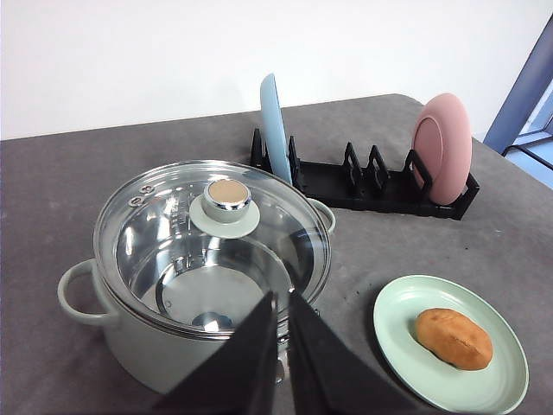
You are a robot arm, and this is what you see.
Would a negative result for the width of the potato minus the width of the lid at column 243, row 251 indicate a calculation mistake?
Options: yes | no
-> no
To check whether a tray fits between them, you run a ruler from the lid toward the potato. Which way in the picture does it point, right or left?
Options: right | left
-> right
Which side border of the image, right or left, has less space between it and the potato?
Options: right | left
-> right
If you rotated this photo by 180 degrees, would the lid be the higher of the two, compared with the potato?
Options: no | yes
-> no
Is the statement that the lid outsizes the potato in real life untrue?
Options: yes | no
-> no
